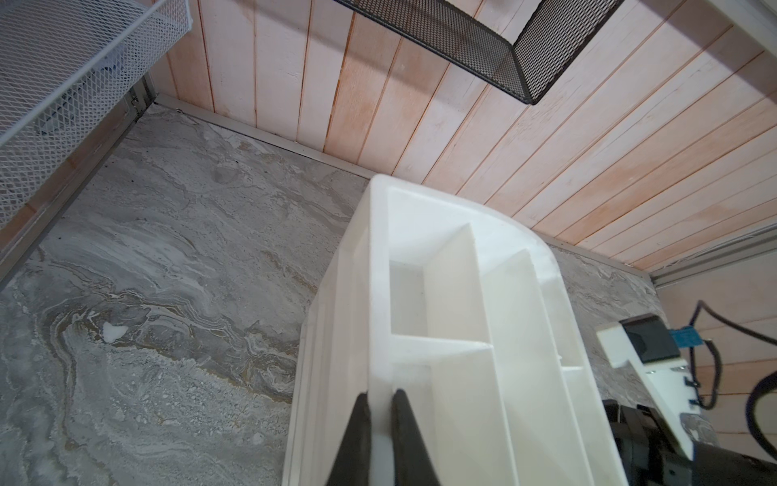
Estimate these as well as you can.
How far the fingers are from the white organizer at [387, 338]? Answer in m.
About 0.021m.

